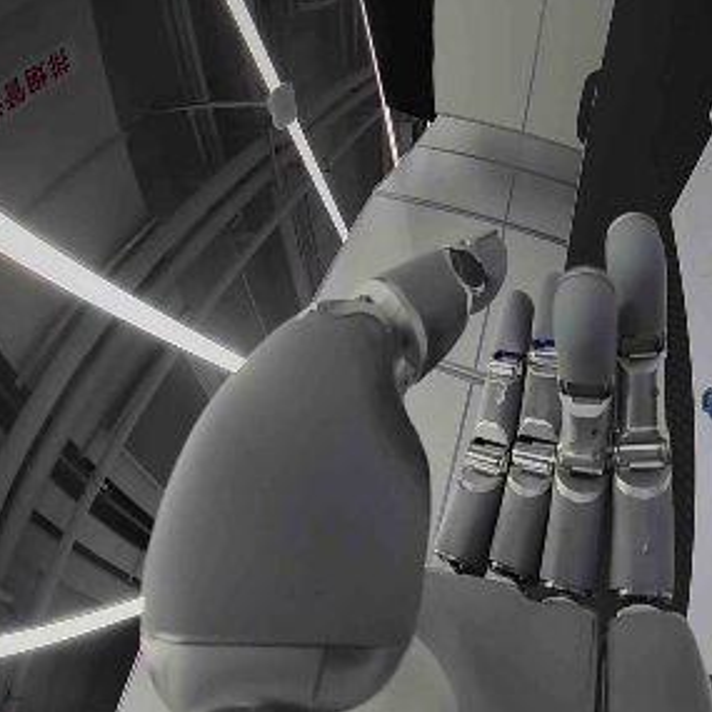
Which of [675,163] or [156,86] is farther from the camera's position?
[156,86]

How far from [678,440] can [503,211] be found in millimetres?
1873

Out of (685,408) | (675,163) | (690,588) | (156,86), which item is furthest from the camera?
(156,86)

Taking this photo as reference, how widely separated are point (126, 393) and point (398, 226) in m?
1.93

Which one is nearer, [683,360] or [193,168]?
[683,360]

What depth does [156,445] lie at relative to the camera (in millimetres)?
2274

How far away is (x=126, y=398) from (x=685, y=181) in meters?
2.60

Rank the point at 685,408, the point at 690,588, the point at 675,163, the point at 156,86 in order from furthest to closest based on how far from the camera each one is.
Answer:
the point at 156,86 > the point at 675,163 > the point at 685,408 > the point at 690,588

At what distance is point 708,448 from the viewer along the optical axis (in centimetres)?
16.3

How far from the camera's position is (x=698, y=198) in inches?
8.59

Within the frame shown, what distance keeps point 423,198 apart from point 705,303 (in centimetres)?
196.2

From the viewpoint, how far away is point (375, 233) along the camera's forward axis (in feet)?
6.38

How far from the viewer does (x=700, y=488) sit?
16.2 centimetres

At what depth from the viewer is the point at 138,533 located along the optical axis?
2.23 meters

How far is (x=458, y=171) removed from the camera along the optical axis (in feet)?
6.79

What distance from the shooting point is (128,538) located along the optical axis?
217.8 cm

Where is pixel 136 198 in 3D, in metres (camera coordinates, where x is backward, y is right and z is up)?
(-2.117, -1.603, 0.893)

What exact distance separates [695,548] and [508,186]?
213.9cm

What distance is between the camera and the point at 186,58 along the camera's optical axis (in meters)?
2.38

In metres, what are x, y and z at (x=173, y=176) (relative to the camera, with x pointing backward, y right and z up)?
(-2.438, -1.499, 1.143)

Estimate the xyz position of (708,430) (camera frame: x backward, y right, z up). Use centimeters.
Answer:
(-16.8, 27.5, -4.6)

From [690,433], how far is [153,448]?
2.77m
